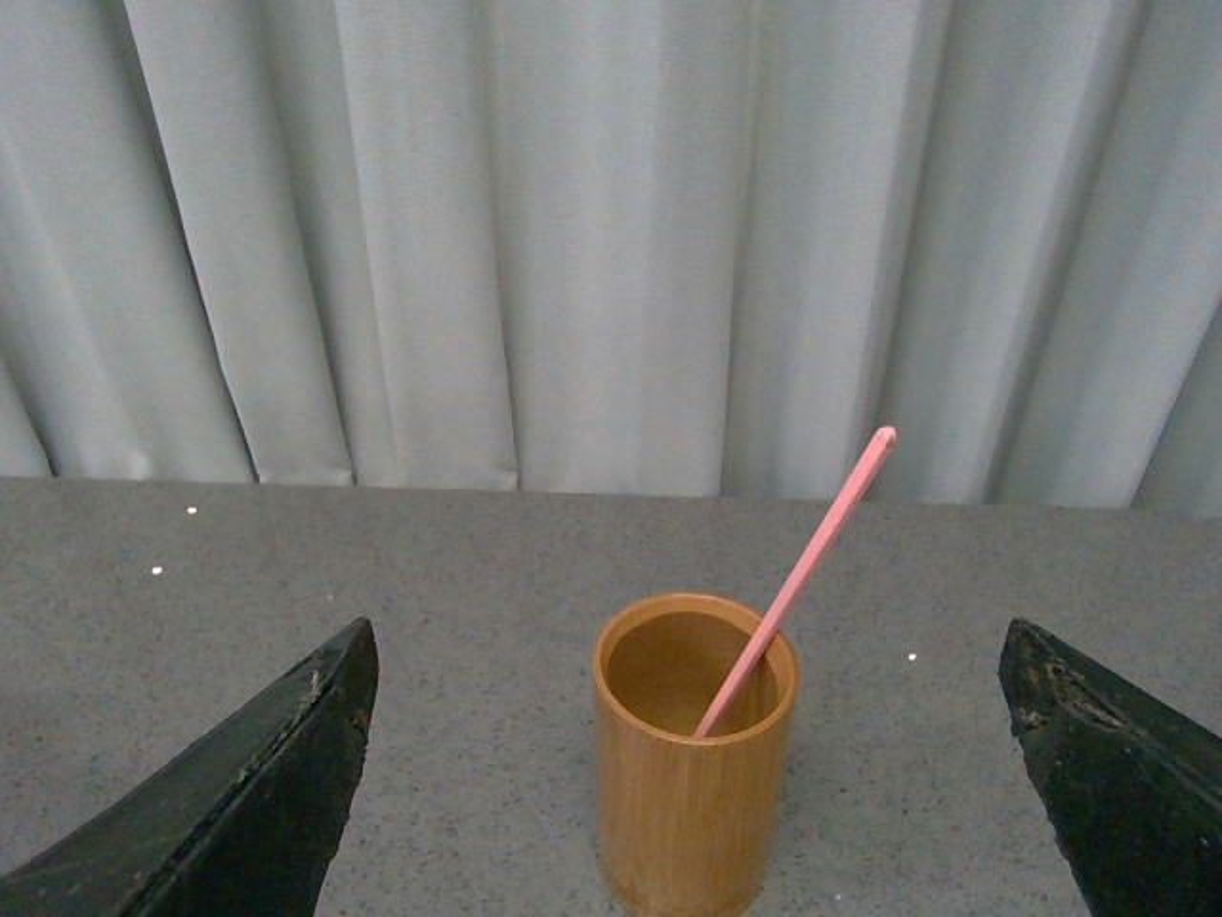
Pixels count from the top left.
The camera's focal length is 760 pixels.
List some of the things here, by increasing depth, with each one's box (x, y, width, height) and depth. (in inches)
1. pink straw: [695, 426, 202, 311]; 11.3 in
2. brown cup: [592, 594, 208, 323]; 11.6 in
3. gray curtain: [0, 0, 1222, 514]; 21.4 in

